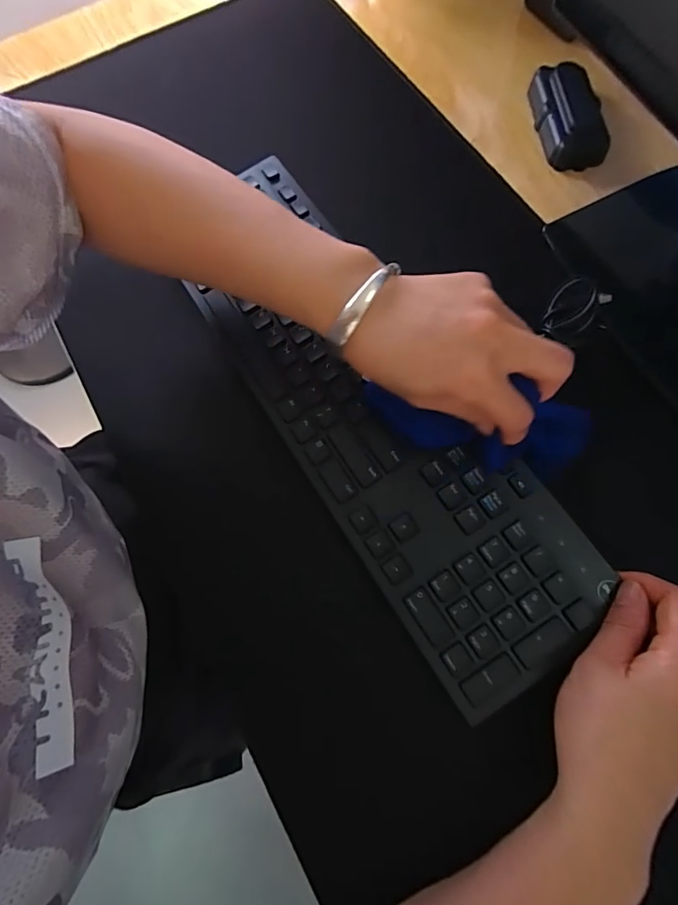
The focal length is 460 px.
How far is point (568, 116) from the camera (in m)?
0.40
